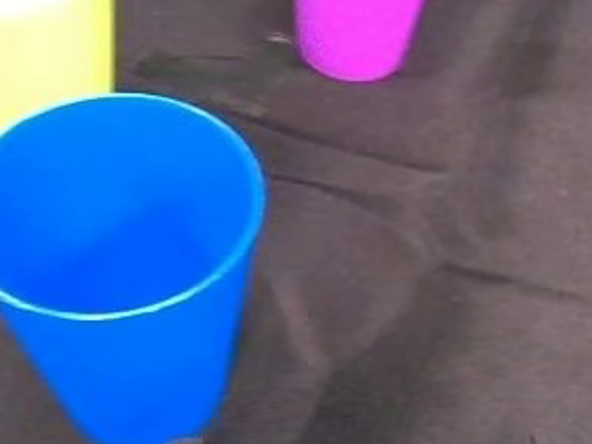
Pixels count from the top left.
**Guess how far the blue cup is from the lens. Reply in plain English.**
The blue cup is at a depth of 22.4 cm.

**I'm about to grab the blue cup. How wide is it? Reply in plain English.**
A grasp on the blue cup requires a jaw opening of about 6.1 cm.

